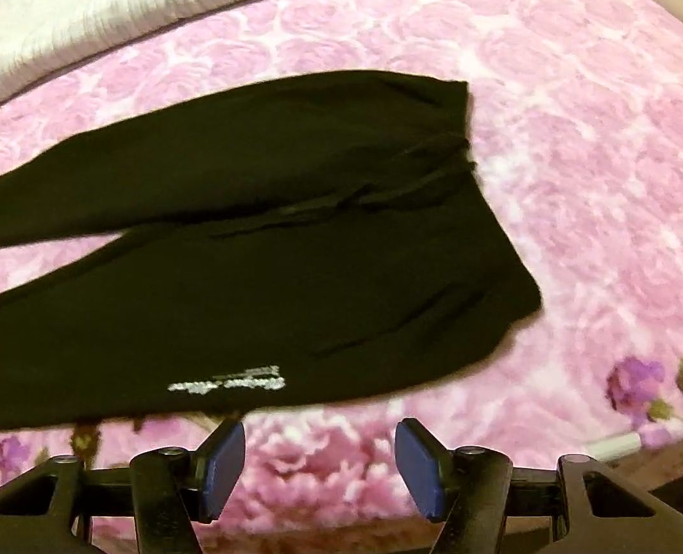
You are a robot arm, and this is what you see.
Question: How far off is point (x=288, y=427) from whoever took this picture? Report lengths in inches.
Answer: 14.3 inches

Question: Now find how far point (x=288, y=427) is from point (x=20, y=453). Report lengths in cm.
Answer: 29.2 centimeters

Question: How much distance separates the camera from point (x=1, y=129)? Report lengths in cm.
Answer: 69.9 centimeters

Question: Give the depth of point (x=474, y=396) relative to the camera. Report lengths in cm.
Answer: 35.4 centimeters

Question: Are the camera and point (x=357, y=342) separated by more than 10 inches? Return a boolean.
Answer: true

